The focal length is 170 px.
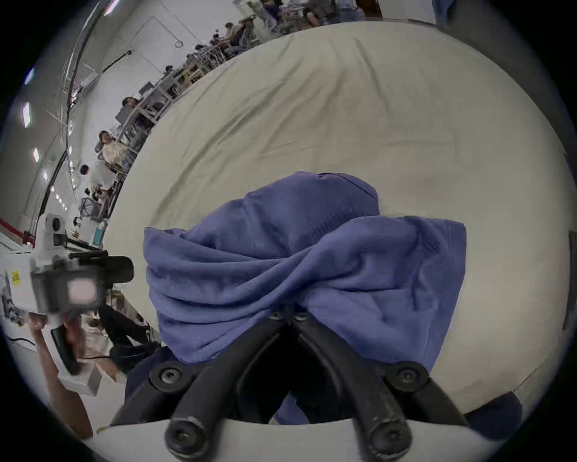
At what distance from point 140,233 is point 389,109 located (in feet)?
1.695

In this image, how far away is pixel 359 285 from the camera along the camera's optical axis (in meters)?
0.131

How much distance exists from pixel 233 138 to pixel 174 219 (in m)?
0.164

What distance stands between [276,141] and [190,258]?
177mm

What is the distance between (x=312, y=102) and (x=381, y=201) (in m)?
0.181

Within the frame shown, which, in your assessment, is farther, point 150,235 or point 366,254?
point 150,235

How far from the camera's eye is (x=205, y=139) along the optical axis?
0.944ft

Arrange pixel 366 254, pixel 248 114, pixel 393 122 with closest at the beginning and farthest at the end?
1. pixel 366 254
2. pixel 393 122
3. pixel 248 114

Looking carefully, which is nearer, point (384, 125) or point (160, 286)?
point (384, 125)

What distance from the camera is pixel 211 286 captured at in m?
0.170

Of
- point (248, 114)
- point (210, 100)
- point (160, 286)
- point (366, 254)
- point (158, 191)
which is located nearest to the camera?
point (366, 254)

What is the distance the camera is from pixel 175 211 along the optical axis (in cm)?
24.4

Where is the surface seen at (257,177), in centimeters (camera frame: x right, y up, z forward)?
(-3.5, 6.1, 18.6)

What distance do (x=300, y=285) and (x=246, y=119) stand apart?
10.76 inches

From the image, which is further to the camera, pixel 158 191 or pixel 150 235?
pixel 158 191

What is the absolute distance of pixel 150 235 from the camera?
18.6cm

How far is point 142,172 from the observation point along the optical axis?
1.554 ft

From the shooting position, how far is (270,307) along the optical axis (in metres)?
0.156

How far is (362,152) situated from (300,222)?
9.1 cm

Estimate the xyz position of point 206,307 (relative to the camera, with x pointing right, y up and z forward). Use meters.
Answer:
(-0.093, -0.087, 0.167)

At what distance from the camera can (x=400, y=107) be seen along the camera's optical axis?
14.1 centimetres

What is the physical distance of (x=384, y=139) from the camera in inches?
5.45

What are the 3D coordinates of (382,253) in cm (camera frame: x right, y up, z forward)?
(7.0, -1.6, 11.3)
